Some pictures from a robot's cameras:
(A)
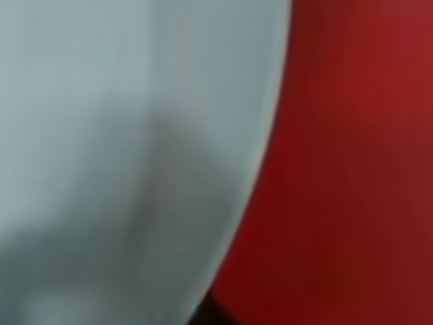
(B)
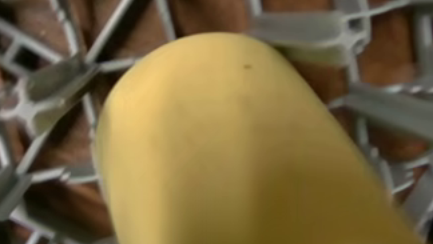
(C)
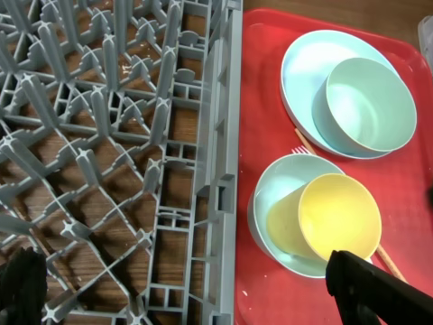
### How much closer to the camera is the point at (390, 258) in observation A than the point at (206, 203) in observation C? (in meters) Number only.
0.189

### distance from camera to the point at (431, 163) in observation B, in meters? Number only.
0.198

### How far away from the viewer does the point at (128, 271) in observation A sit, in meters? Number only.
0.100

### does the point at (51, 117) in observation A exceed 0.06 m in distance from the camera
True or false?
True.

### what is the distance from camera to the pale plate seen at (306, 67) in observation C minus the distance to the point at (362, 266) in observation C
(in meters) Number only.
0.319

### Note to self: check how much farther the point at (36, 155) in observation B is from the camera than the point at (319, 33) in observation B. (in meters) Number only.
0.070

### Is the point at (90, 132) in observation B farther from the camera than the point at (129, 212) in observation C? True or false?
False.

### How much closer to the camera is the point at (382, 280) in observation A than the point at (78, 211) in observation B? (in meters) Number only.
0.082

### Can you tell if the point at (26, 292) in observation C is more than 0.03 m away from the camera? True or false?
True.

